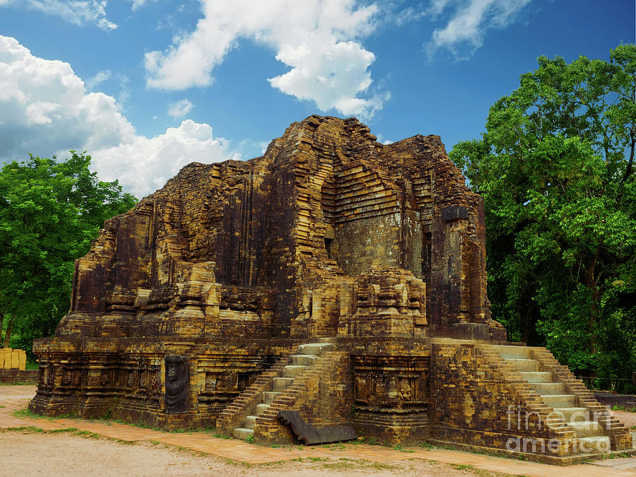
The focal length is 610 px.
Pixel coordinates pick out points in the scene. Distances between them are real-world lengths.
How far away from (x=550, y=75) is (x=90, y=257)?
63.6ft

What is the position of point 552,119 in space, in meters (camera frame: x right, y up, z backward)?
(9.77, 4.95, -25.44)

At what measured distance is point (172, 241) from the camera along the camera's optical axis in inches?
636

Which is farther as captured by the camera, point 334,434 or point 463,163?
point 463,163

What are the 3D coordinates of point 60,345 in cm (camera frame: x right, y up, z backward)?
(-608, -252, -1441)

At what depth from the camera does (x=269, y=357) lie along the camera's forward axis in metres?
13.3

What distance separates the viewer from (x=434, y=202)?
15.0 meters

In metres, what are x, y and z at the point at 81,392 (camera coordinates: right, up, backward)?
(-5.58, -3.64, -14.41)

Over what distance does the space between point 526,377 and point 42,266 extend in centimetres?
2311

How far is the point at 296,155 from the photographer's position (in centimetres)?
1523

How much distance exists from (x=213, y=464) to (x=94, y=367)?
685 centimetres

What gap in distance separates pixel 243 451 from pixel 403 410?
9.56 ft

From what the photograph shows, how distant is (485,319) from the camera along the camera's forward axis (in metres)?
13.9

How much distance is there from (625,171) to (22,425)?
22.4 metres

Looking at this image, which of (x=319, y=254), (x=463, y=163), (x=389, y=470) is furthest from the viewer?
(x=463, y=163)

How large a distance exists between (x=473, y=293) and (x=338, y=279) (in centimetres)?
313

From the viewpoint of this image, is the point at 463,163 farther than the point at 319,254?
Yes

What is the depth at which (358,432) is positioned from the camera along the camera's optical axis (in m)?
11.0

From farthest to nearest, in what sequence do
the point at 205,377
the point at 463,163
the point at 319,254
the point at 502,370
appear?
the point at 463,163, the point at 319,254, the point at 205,377, the point at 502,370

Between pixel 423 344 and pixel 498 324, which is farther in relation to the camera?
pixel 498 324

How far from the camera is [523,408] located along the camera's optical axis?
9.72 metres

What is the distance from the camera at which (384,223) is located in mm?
15172

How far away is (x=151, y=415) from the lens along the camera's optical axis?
12594mm
